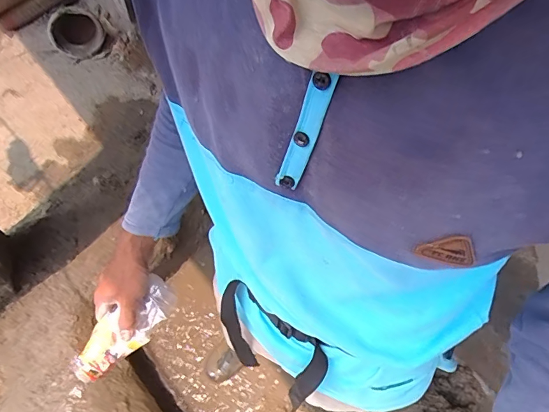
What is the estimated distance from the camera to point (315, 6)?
20.2cm

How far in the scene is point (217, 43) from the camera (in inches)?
10.09

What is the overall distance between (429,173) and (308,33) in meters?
0.096

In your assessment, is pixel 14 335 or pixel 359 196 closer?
pixel 359 196

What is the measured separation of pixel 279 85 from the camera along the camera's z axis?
0.792 feet

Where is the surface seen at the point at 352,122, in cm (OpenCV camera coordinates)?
(4.2, -4.5, 22.7)

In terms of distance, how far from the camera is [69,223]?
1557 mm

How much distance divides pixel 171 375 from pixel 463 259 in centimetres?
128.0

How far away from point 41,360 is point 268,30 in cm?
126.2

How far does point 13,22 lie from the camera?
7.489 feet

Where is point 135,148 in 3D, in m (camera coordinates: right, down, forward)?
(-0.617, -0.256, 1.850)

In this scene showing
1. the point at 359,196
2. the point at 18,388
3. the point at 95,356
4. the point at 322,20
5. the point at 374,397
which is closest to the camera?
the point at 322,20

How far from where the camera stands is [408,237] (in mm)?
260

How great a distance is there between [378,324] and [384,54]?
0.285 m

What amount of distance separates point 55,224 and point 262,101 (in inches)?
59.50

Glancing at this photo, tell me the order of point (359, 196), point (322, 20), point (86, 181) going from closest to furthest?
point (322, 20) → point (359, 196) → point (86, 181)

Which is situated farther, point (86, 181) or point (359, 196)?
point (86, 181)

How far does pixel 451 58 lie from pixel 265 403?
4.290 feet

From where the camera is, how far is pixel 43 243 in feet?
4.710

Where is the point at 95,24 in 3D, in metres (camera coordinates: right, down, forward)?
(-0.962, -0.974, 2.232)

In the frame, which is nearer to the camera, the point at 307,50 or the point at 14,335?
the point at 307,50

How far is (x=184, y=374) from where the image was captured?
135.1 centimetres

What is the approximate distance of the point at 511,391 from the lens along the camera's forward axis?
0.412 m
